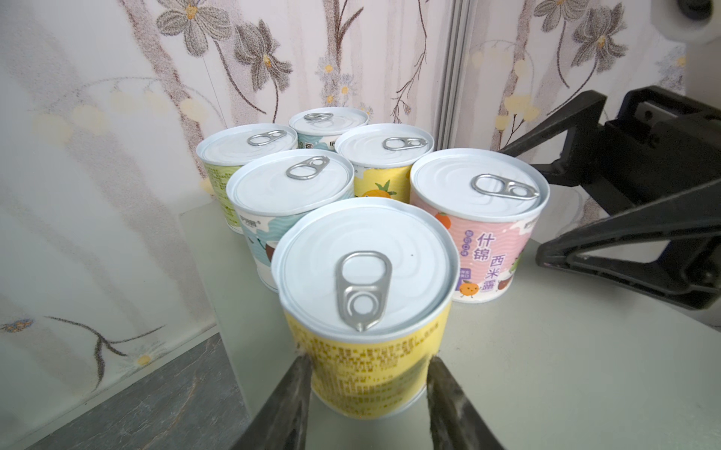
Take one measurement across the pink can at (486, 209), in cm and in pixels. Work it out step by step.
Physical size ≈ 8.2 cm
Endpoints: (459, 148), (514, 272)
Apparent size = sqrt((514 - 459)^2 + (272 - 148)^2) = 136 px
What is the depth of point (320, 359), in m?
0.085
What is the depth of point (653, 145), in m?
0.153
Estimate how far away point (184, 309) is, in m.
0.515
